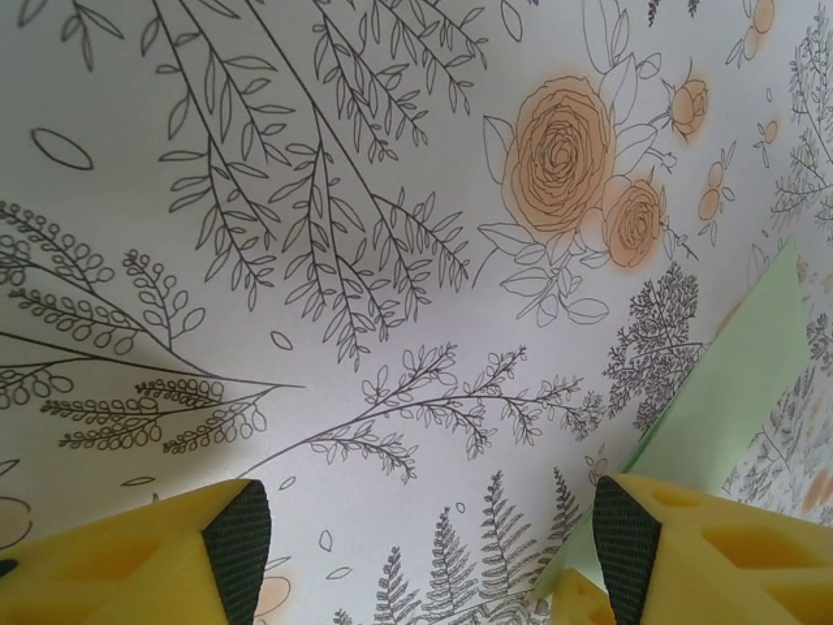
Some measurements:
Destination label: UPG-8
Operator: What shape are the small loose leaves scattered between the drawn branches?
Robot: Pointed ovals
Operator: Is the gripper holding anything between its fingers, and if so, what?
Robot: The fingers are open with a gap between them, and nothing appears to be gripped.
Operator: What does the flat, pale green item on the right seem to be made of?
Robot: It seems to be made of paper or thin card.
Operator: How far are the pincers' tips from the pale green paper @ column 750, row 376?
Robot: around 0.220 metres
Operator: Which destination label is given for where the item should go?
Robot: The destination label is UPG-8.
